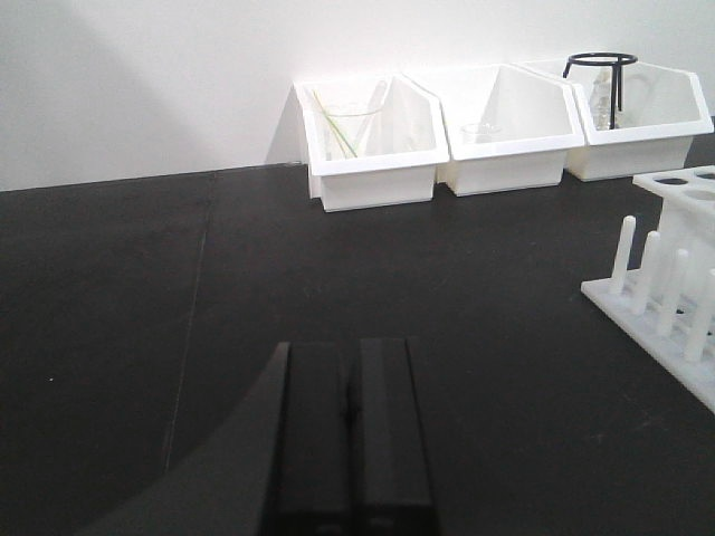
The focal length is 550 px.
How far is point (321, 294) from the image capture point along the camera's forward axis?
48.3 centimetres

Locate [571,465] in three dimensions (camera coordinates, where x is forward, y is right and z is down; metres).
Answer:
(0.307, 0.125, 0.122)

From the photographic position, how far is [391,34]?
0.77 metres

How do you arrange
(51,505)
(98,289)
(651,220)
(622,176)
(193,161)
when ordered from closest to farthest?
(51,505) → (98,289) → (651,220) → (622,176) → (193,161)

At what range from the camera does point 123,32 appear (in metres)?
0.72

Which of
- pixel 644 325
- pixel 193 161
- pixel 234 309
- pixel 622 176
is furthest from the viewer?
pixel 193 161

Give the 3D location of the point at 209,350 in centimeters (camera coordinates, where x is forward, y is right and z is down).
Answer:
(42.1, -10.3, 8.1)

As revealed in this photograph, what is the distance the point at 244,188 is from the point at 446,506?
68.6cm

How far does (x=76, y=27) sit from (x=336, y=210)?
412 millimetres

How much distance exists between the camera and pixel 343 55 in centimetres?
77.2

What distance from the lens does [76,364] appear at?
0.41m

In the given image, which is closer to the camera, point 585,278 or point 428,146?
point 585,278

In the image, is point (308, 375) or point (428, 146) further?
point (428, 146)

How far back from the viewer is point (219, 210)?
66.8cm

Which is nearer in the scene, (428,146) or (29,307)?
(29,307)

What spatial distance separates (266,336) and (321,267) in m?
0.11

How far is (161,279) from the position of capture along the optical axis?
1.717 feet

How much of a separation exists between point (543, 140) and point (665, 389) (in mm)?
346

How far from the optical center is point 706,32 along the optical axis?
0.84 metres

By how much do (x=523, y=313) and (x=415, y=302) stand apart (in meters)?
0.09

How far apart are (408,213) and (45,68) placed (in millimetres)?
508

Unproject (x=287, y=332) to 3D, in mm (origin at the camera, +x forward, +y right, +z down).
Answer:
(435, -45, 70)

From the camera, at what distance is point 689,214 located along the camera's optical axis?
37.9cm
